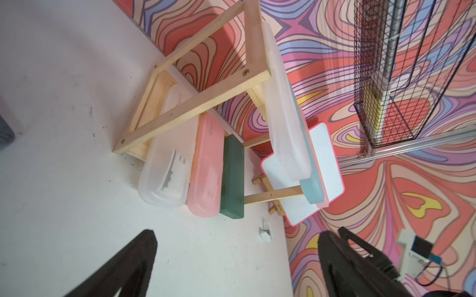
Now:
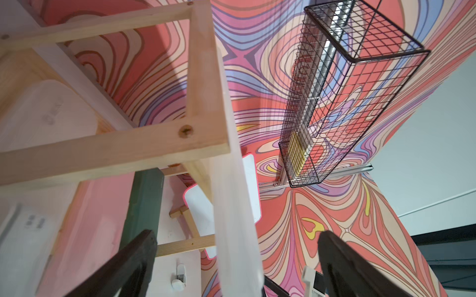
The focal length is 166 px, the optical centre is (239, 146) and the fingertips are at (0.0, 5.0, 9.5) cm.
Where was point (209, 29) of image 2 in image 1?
[256, 9]
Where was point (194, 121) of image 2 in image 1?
[249, 66]
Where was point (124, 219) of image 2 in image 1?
[221, 171]
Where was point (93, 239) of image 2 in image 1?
[207, 178]
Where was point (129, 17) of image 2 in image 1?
[208, 28]
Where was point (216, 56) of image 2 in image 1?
[261, 26]
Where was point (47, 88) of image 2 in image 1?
[174, 89]
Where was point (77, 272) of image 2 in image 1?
[202, 194]
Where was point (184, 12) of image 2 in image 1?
[240, 7]
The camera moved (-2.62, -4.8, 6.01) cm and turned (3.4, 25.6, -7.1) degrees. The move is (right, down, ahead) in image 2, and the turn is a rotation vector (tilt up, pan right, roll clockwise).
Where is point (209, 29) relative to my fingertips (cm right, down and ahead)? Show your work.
Same point in image 1: (256, 9)
Lens distortion: small, but non-square pixels can throw off triangulation
Estimated depth ≈ 13.4 cm
Right of the camera ≈ -2.4 cm
Down from the camera ≈ -8.8 cm
From the fingertips = (right, down, depth) - fingertips = (-2.4, -8.8, 13.4) - (0.0, 5.0, 9.5) = (-2.4, -13.8, 3.9) cm
Between the fingers? no
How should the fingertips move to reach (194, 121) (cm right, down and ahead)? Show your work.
Same point in image 1: (249, 66)
Lens distortion: small, but non-square pixels can throw off triangulation
Estimated depth ≈ 8.0 cm
Right of the camera = (x - centre x) * depth / focal length = (194 - 239) * 8.0 / 166 = -2.2 cm
Down from the camera = (y - centre y) * depth / focal length = (121 - 146) * 8.0 / 166 = -1.2 cm
From the fingertips = (right, down, depth) - fingertips = (-2.2, -1.2, 8.0) - (0.0, 5.0, 9.5) = (-2.2, -6.2, -1.5) cm
Between the fingers? no
